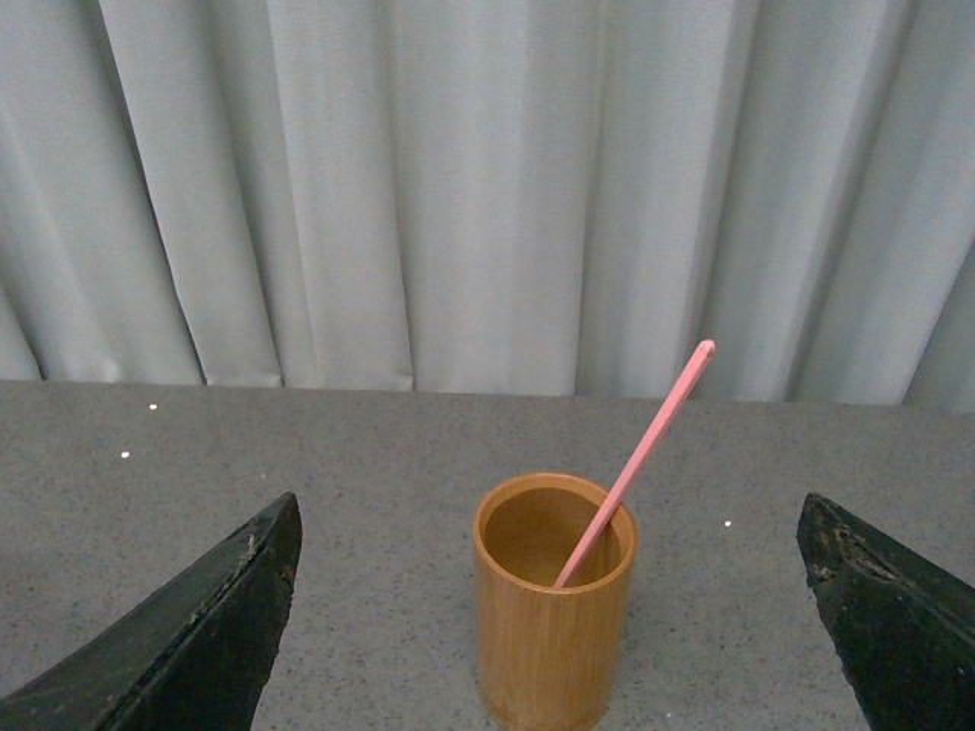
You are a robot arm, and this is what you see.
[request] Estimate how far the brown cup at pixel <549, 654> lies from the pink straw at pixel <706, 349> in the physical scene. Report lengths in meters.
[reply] around 0.166 metres
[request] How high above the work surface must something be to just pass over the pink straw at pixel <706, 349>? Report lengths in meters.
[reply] around 0.212 metres
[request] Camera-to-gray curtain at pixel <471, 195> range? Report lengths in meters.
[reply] around 0.545 metres
